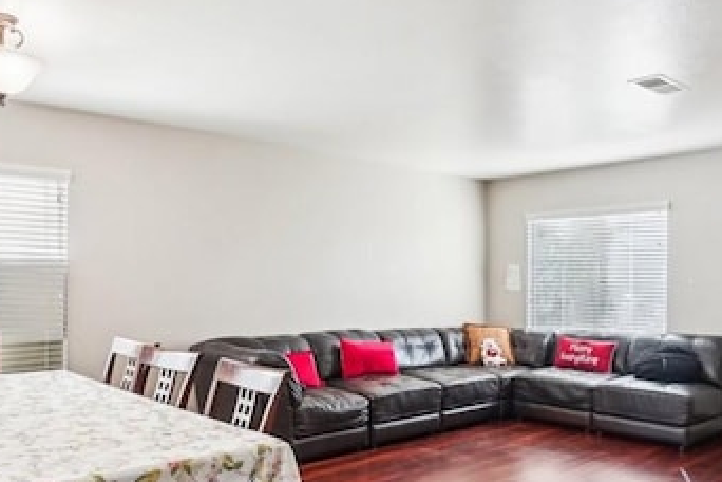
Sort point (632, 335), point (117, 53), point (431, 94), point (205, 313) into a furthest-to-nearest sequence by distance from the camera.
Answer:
1. point (632, 335)
2. point (205, 313)
3. point (431, 94)
4. point (117, 53)

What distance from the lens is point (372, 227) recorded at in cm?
654

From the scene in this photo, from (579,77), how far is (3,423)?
10.8 feet

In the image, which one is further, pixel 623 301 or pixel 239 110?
pixel 623 301

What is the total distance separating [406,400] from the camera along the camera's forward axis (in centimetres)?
522

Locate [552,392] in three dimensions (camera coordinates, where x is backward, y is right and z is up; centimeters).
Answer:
(-582, 165, -132)

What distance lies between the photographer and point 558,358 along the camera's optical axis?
20.9 feet

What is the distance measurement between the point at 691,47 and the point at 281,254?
3505 millimetres

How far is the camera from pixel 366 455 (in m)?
4.81

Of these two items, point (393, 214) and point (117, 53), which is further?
point (393, 214)

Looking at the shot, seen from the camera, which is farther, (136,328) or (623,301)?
(623,301)

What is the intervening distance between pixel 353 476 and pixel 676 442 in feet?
8.27

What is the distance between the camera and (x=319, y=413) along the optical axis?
4.62 meters

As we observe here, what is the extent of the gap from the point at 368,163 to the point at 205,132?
182cm

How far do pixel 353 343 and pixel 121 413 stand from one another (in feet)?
11.3

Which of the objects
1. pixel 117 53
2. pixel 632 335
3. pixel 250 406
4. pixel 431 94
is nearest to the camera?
pixel 250 406

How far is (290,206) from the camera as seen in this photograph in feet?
19.2

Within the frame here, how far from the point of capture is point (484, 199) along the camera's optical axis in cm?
773

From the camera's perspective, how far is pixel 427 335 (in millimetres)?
6595

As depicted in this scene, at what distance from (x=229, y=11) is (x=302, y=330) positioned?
11.6 feet

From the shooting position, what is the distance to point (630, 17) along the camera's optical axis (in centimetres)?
298

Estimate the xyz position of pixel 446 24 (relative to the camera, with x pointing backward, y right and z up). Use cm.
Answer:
(-305, 38, 96)

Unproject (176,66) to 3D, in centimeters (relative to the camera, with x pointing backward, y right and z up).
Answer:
(-363, -100, 94)
